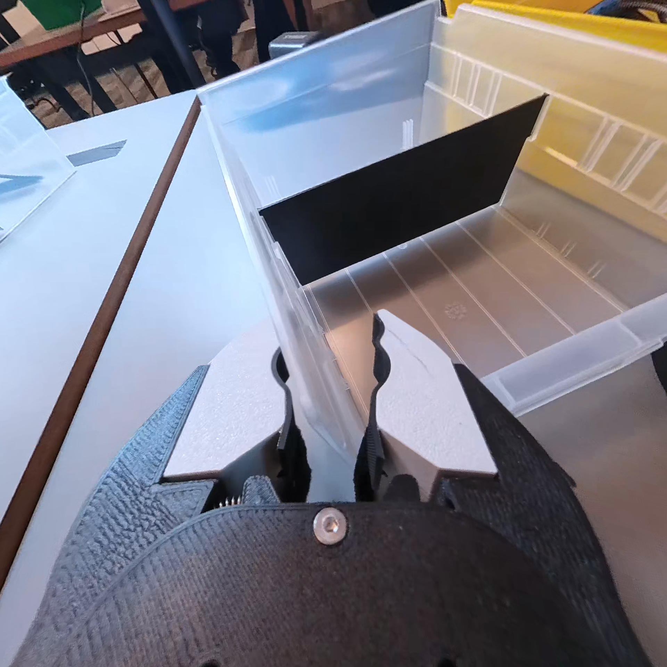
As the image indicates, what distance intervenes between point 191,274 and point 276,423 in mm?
242

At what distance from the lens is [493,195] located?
0.718ft

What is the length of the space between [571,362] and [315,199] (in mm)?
152

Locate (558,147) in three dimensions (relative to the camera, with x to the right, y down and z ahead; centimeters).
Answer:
(14.4, -11.9, 17.9)

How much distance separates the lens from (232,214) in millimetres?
302

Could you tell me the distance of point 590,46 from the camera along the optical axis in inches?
5.82

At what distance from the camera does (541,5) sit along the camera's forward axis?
25.9 centimetres

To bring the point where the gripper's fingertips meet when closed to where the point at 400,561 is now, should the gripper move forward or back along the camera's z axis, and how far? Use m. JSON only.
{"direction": "back", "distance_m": 0.099}

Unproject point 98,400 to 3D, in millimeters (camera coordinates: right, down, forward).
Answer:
(-179, 51, 213)

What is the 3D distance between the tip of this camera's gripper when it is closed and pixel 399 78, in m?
0.246

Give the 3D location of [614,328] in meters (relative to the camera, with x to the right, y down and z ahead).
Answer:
(0.121, -0.002, 0.121)

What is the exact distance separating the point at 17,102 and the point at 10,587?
1.631ft

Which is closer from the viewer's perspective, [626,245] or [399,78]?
[626,245]

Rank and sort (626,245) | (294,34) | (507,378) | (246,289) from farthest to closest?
(294,34) > (246,289) > (626,245) > (507,378)

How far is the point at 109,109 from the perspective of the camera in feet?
5.449

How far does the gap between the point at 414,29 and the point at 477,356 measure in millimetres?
268

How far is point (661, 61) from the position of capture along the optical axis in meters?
0.127

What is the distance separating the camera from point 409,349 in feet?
0.323

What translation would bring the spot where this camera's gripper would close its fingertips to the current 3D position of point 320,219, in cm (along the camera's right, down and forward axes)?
(-0.8, -6.3, 3.4)

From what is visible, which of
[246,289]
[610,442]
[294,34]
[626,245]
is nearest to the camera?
[610,442]

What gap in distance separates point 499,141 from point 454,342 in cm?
13.3

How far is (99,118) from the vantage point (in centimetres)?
50.7

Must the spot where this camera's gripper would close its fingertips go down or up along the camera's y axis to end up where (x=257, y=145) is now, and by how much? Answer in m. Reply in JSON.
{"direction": "up", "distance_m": 0.157}

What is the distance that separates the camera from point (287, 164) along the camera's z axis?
0.263 m

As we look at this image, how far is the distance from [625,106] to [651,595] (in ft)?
0.750

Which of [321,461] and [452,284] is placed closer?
[321,461]

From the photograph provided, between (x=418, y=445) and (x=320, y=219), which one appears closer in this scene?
(x=418, y=445)
